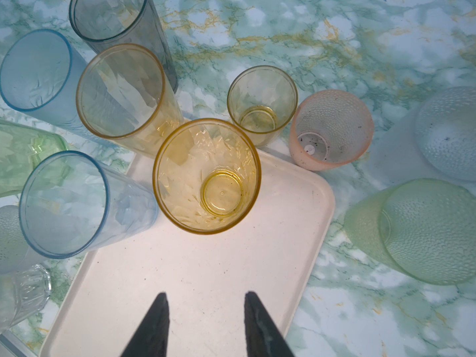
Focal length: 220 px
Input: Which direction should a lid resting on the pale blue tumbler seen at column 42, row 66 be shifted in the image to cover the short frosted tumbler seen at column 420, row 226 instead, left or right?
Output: right
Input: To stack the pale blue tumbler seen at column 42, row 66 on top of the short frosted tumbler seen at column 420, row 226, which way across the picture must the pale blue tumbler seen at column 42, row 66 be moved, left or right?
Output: right
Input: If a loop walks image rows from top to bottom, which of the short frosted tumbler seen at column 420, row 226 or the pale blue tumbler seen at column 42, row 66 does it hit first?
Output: the pale blue tumbler
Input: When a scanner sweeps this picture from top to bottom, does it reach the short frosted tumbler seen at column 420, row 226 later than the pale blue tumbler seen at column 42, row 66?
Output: yes
